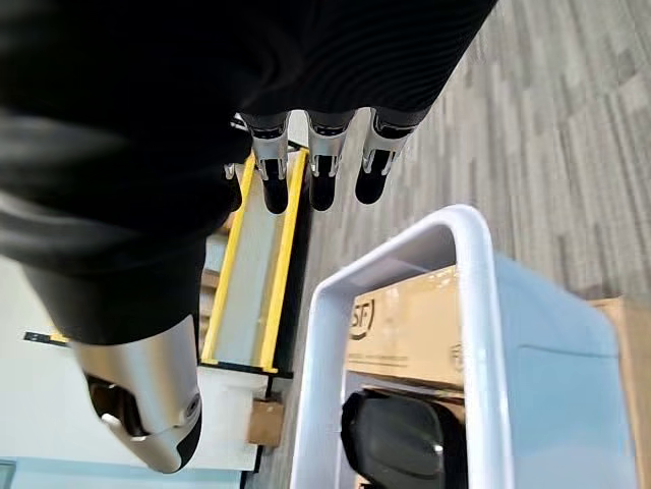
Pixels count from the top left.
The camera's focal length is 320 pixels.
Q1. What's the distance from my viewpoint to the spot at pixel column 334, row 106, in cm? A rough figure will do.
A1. That's 8 centimeters.

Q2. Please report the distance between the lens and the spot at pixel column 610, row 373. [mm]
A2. 366 millimeters or so.

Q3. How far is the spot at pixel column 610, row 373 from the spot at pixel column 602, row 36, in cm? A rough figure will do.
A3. It's about 72 centimeters.

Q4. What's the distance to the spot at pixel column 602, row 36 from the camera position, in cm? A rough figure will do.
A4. I'd say 66 centimeters.

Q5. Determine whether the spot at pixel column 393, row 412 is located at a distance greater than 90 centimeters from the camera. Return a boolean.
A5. False

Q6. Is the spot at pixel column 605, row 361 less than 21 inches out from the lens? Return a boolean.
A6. True

